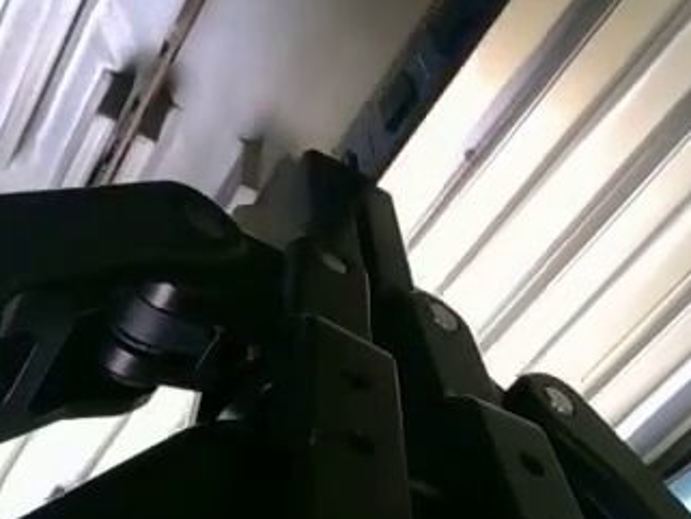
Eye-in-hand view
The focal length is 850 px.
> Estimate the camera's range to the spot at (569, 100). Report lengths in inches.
8.6 in
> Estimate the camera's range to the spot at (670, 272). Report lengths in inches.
9.7 in
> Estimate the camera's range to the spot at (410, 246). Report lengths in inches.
9.4 in
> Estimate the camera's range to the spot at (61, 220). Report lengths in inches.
3.7 in
